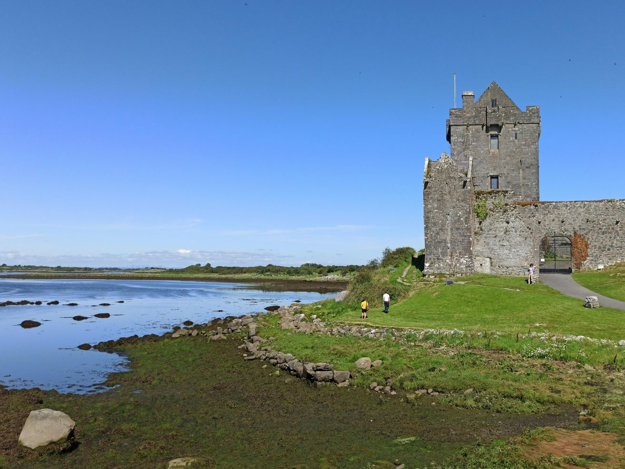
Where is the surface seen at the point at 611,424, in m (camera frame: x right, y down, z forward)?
(7.85, 4.99, 11.98)

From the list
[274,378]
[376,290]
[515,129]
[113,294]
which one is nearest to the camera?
[274,378]

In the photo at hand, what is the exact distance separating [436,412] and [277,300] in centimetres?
4740

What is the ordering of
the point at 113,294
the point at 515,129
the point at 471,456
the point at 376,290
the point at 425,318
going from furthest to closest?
the point at 113,294 → the point at 515,129 → the point at 376,290 → the point at 425,318 → the point at 471,456

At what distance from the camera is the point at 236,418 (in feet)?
52.0

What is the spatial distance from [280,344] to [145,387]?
22.8ft

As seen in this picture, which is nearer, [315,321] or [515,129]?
[315,321]

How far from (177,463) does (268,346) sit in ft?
46.4

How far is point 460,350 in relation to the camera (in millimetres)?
20204

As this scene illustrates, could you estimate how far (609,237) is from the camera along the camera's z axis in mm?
35360

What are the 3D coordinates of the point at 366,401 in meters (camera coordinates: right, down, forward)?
(1.85, 5.60, 16.29)

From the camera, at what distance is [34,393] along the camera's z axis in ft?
67.1

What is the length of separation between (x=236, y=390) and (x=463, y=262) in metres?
21.9

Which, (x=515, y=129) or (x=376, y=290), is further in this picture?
(x=515, y=129)

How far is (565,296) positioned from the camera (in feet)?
88.9

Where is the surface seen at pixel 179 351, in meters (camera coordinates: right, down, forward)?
(-7.42, 6.66, 28.83)

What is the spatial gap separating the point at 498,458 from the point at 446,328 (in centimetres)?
1269

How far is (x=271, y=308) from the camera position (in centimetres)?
4630

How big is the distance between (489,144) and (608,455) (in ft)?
126

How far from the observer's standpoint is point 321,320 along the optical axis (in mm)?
29197

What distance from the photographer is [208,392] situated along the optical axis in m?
19.5

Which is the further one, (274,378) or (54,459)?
(274,378)

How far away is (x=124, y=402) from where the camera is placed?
61.7ft
